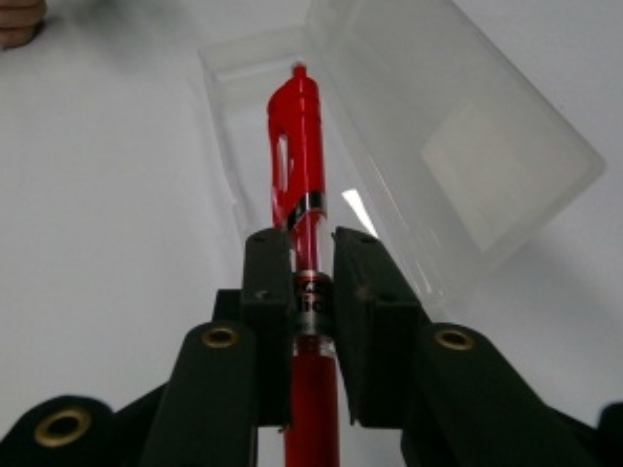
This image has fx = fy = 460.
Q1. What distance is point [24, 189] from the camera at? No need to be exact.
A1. 25 cm

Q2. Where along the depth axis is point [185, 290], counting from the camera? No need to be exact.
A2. 21 cm

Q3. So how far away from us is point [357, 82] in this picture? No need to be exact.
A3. 26 cm

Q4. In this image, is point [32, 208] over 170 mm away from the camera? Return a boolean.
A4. True

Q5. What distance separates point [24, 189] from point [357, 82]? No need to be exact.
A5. 20 cm

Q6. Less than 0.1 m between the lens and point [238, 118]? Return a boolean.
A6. False

